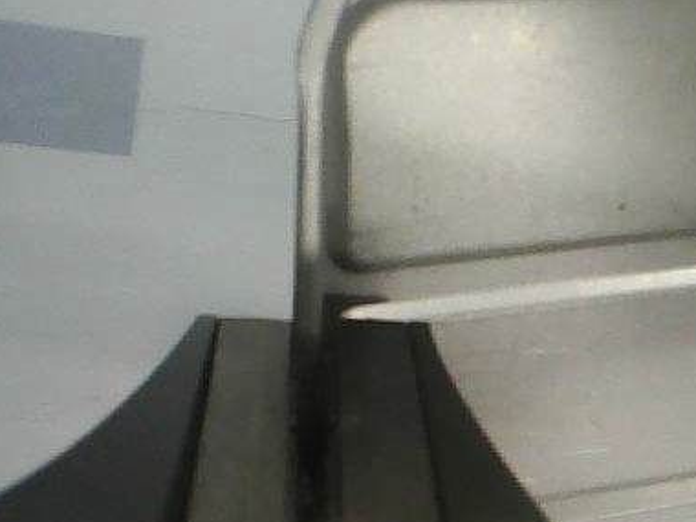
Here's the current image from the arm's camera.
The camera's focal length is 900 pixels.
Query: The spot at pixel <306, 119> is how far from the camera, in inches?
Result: Approx. 5.5 inches
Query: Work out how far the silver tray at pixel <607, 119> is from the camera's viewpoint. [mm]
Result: Approx. 166 millimetres
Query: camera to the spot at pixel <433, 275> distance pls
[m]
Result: Approx. 0.155 metres
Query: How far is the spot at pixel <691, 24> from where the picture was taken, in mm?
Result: Approx. 168 millimetres
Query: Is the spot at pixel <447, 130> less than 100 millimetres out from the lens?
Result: No
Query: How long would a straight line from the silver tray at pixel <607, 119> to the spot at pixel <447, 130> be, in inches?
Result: Approx. 1.3 inches
